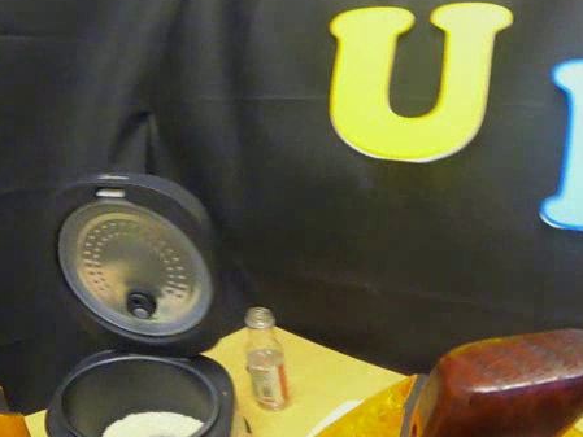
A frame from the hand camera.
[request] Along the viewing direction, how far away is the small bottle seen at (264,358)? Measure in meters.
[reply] Around 0.567 m.
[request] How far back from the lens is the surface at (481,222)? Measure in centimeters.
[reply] Roughly 59.4 cm from the viewpoint.
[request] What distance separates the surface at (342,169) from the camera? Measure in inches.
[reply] That's 28.8 in.
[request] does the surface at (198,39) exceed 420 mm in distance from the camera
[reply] yes
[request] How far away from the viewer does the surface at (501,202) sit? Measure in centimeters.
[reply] I'd estimate 57.1 cm.
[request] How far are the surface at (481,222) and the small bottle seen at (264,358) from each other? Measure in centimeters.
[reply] Around 40.6 cm, point to point.
